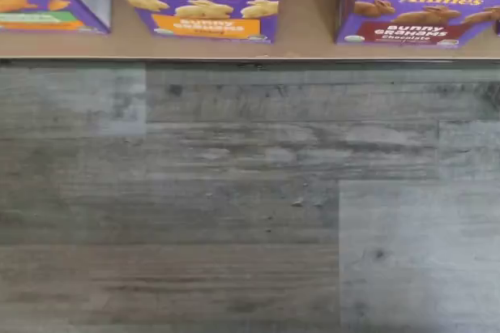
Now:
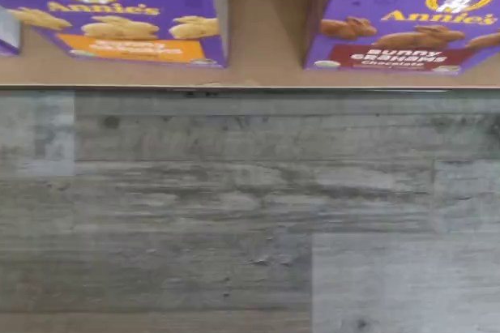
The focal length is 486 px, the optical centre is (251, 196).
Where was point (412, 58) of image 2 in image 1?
[421, 33]
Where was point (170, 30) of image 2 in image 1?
[241, 11]
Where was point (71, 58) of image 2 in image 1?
[151, 36]
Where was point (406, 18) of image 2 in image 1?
[417, 0]
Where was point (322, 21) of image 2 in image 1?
[355, 3]
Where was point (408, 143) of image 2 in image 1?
[418, 106]
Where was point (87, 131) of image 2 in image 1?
[156, 98]
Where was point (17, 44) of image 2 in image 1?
[109, 25]
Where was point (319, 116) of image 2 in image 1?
[345, 84]
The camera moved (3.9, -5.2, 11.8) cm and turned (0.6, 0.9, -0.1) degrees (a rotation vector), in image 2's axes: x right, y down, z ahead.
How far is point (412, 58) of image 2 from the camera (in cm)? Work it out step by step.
In image 1: (421, 33)
Lens distortion: small
Corrected for the turn = (421, 33) rotated by (-0.6, -0.9, 0.1) degrees = (412, 40)
Shift in y = 40 - 58 = -18 px
Pixels from centre = 40 - 196 = -156 px
Depth = (focal length · move down - pixels from centre · move ahead) / shift = (486 · (-5.2) - (-156) · 11.8) / (-18) = (-2527.2 - (-1840.8)) / (-18) = -686.4 / (-18) = 38.1 cm
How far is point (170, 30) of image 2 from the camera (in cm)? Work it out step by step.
In image 1: (241, 11)
Lens distortion: small
Corrected for the turn = (241, 11) rotated by (-0.6, -0.9, 0.1) degrees = (234, 17)
Shift in x = 234 - 170 = 64 px
Pixels from centre = 234 - 251 = -17 px
Depth = (focal length · move right - pixels from centre · move ahead) / shift = (486 · 3.9 - (-17) · 11.8) / 64 = (1895.4 - (-200.6)) / 64 = 2096 / 64 = 32.8 cm
